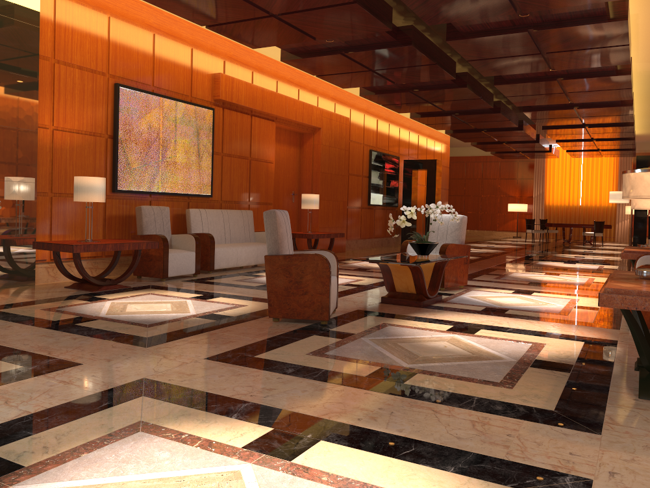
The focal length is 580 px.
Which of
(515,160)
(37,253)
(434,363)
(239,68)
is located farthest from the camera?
(515,160)

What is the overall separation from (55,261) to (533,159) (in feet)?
76.6

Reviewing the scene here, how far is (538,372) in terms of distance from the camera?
361 centimetres

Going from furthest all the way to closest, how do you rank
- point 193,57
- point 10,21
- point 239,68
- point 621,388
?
point 239,68
point 193,57
point 10,21
point 621,388

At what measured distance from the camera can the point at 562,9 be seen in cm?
658

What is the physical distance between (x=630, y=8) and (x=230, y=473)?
368 inches

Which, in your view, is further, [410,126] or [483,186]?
[483,186]

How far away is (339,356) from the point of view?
3.87 meters

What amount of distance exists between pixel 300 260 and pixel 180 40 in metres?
5.38

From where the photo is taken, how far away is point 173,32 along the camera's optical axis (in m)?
8.52

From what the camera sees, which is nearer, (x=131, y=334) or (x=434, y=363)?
(x=434, y=363)

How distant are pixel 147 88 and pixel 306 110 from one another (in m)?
4.21

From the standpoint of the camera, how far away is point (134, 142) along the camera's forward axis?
790 centimetres

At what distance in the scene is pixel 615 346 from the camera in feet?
14.4

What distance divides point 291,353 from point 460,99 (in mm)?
8882

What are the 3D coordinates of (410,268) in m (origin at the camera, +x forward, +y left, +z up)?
(5.89, -0.87, -0.24)

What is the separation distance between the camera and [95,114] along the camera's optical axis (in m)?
7.37

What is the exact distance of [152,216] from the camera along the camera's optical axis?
7730 millimetres

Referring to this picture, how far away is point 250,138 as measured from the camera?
10.3 m

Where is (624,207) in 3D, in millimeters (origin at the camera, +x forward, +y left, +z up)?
(24018, -12513, 1523)

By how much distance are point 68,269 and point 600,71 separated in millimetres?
8593

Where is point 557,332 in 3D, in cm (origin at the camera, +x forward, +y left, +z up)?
(488, -196, -74)

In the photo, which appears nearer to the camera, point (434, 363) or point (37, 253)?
point (434, 363)
